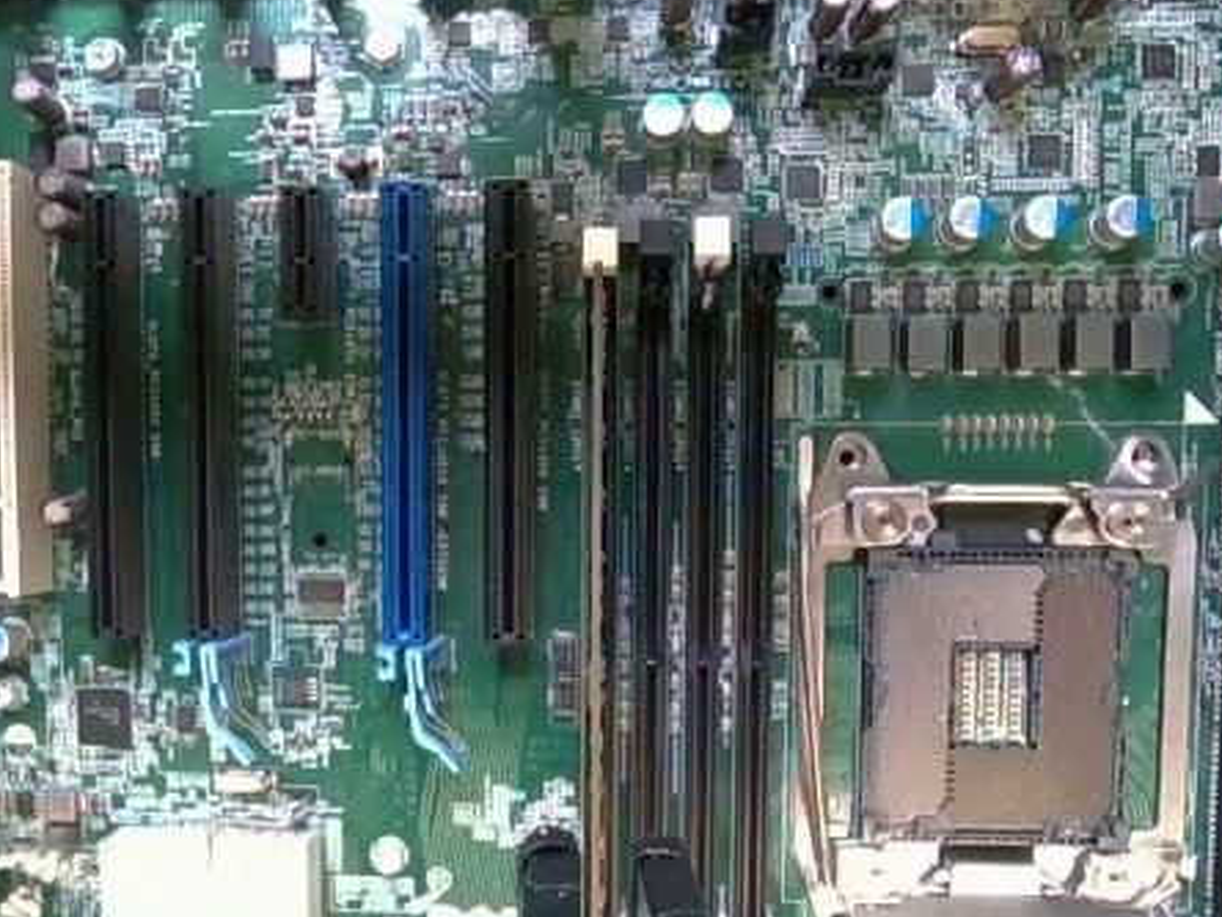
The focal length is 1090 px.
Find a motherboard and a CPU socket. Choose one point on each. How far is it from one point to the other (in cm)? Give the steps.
Motherboard: pixel (309, 499), depth: about 22.4 cm
CPU socket: pixel (997, 689), depth: about 21.3 cm
Offset across the image: about 14.3 cm
Depth offset = 22.4 - 21.3 = 1.1 cm
Total distance = sqrt(offset across the image^2 + depth offset^2) = sqrt(14.3^2 + 1.1^2) = 14.3 cm
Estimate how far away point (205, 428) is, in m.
0.22
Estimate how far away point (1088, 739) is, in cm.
21.2
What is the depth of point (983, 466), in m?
0.21
